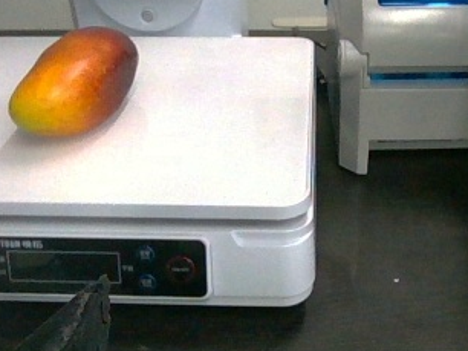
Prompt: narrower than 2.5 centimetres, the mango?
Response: nope

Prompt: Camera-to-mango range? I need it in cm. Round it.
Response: roughly 39 centimetres

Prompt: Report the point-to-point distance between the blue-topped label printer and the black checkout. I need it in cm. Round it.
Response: roughly 16 centimetres

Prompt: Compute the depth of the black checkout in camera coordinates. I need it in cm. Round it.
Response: roughly 45 centimetres

